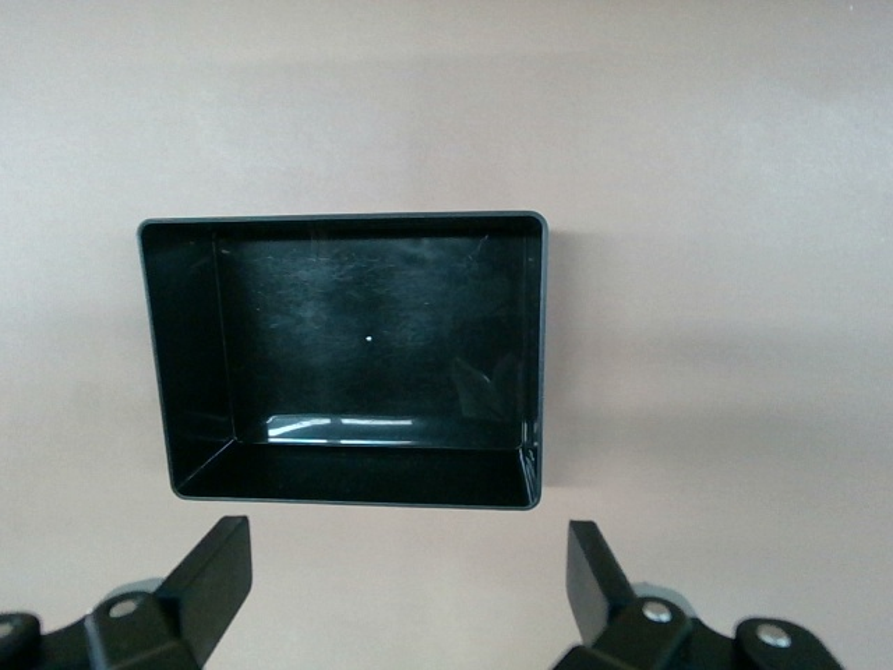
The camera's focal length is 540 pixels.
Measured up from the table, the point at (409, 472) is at 5 centimetres.
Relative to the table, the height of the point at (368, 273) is 0 centimetres.
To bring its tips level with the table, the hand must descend 36 centimetres.
